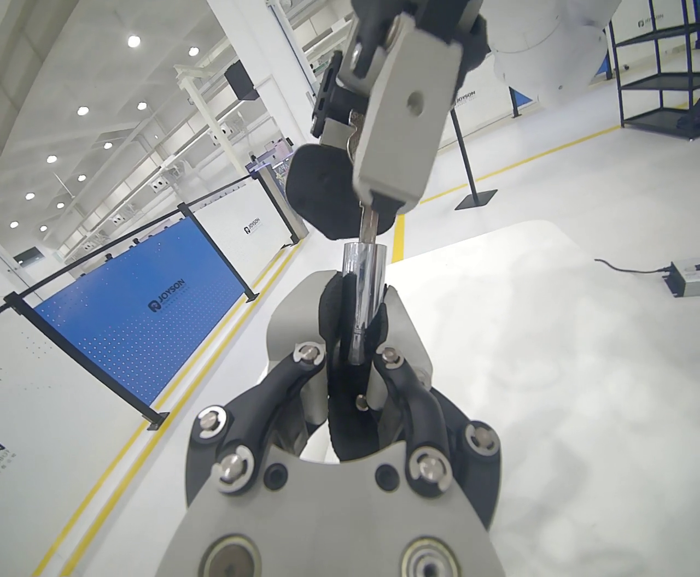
[request] Quick one: depth of the chrome lock cylinder near [360, 284]?
[reply] about 4in
[request] Quick one: depth of the key blade near [368, 226]?
[reply] about 4in
[request] Quick one: depth of the surface at [289, 306]?
[reply] about 4in
[request] Quick one: depth of the surface at [141, 60]?
[reply] about 159in
[request] Quick one: depth of the surface at [270, 9]?
[reply] about 130in
[request] Quick one: depth of the surface at [526, 553]?
[reply] about 8in
[request] The surface at [155, 112] is how far from the camera?
[reply] about 196in
